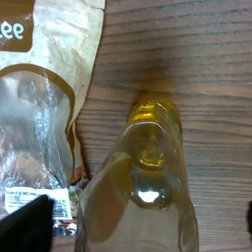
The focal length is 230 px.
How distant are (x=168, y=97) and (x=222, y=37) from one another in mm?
61

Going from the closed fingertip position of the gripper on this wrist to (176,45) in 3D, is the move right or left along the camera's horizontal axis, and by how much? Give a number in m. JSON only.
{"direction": "right", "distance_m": 0.026}

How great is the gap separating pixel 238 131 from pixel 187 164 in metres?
0.053

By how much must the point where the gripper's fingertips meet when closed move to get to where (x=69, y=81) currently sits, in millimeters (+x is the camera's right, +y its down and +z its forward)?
(-53, -66, 76)

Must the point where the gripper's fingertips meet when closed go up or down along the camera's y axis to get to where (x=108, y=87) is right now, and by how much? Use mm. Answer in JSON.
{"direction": "up", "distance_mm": 66}

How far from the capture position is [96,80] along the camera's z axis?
0.191 meters

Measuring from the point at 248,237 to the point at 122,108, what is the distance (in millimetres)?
179

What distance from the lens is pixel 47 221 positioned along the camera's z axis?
86mm

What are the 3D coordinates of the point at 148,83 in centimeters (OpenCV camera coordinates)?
(1.8, -3.4, 18.4)

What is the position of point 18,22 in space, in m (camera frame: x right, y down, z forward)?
(-0.069, -0.068, 0.157)

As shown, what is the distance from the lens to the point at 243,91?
17.1 cm

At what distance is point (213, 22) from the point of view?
16.1 centimetres

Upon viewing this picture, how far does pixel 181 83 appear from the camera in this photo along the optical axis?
0.586 ft

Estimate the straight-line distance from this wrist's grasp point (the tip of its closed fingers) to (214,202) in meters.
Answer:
0.138

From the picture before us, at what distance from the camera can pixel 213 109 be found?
0.591ft

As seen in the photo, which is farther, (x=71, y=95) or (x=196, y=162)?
(x=196, y=162)

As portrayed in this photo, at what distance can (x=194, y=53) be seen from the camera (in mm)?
170

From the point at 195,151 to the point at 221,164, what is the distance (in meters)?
0.027

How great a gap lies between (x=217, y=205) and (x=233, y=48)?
142 millimetres

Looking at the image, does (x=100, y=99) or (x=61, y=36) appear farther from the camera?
(x=100, y=99)

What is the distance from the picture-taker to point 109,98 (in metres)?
0.193

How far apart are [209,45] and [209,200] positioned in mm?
140

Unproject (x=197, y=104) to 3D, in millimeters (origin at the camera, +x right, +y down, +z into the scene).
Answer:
(59, -18, 181)

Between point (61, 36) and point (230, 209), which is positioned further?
point (230, 209)

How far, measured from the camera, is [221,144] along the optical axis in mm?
188
